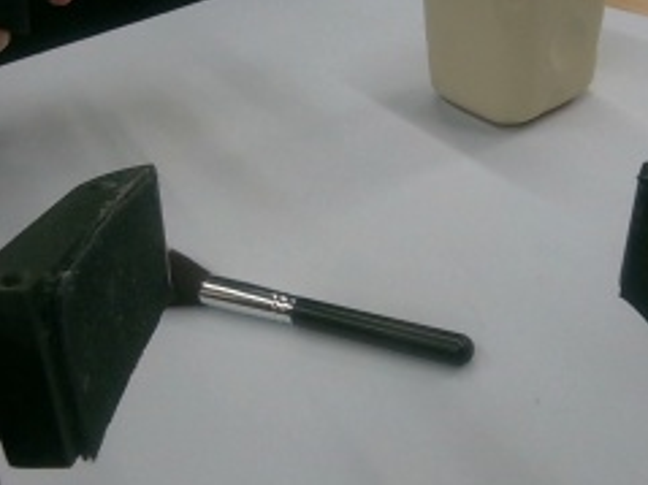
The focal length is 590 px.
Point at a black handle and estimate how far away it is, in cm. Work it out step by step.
Location: (432, 342)
Opposite edges: (295, 309), (474, 353)
Size in the image = sqrt((474 - 295)^2 + (353 - 309)^2) = 184 px
Actual size: about 7.4 cm
Depth = focal length * actual size / size in the image = 590 * 7.4 / 184 = 23.7 cm
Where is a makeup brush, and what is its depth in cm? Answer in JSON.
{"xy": [218, 291], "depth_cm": 25.8}
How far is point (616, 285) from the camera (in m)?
0.241
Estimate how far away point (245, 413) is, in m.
0.218
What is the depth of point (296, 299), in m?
0.248
